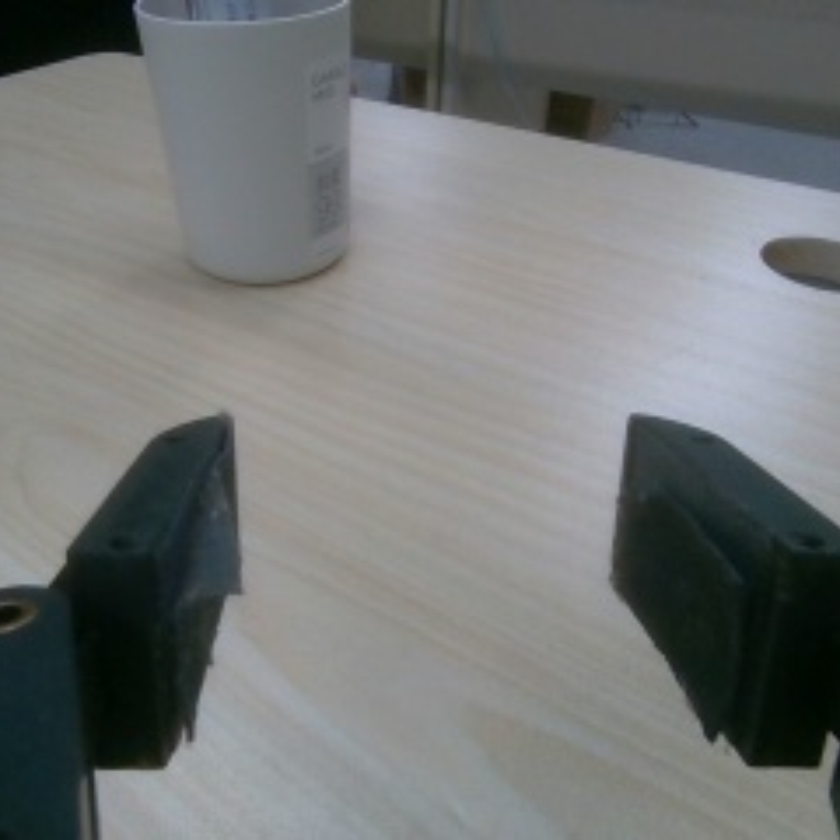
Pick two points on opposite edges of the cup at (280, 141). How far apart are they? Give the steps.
Real size ≈ 6.8 cm
Edge pixels: (162, 141), (348, 141)
Size in the image = 348 - 162 = 186 px
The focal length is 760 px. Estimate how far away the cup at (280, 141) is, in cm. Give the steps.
Depth = focal length × real size / size in the image = 760 × 6.8 / 186 = 27.8 cm
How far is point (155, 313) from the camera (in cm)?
29.0
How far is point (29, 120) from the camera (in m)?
0.470
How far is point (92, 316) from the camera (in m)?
0.288
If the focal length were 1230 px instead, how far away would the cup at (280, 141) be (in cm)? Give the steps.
Depth = focal length × real size / size in the image = 1230 × 6.8 / 186 = 45.0 cm
